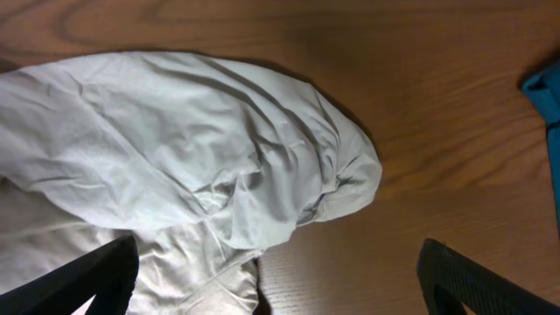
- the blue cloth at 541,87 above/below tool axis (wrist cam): 1.3 cm up
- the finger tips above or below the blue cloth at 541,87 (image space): below
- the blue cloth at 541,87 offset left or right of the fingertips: 28.3 cm right
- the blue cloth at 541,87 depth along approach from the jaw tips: 23.8 cm
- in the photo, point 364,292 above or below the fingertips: below
